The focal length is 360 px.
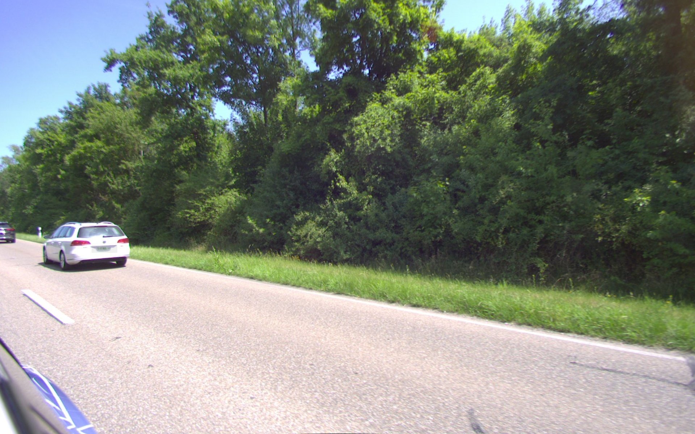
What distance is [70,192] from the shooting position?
41053 millimetres

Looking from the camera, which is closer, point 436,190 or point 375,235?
point 436,190

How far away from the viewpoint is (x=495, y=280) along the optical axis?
901cm

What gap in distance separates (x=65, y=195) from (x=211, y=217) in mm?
32572

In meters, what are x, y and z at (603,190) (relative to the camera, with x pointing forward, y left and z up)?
(8.52, -6.17, 0.59)

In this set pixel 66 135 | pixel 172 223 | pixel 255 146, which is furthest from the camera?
pixel 66 135

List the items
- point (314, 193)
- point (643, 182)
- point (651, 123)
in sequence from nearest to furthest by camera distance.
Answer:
point (643, 182)
point (651, 123)
point (314, 193)

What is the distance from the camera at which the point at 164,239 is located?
21910mm

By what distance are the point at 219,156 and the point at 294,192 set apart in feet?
44.7

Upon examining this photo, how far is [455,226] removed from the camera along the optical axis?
10809 mm

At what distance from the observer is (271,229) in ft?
49.4

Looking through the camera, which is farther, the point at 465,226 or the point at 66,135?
the point at 66,135

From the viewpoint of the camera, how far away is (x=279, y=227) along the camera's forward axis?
15237mm

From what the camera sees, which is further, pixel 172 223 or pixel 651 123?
pixel 172 223

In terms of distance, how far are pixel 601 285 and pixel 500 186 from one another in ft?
11.3

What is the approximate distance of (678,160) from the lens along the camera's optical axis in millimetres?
9262

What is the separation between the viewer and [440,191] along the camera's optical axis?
10799 millimetres

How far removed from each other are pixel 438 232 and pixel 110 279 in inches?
354

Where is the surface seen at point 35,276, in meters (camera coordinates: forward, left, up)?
(10.16, 8.62, -1.65)

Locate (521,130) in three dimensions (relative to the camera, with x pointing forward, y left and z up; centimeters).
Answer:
(1248, -621, 289)

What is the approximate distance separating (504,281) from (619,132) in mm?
6102

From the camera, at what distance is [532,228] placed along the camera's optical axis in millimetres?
8994

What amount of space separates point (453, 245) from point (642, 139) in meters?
5.52
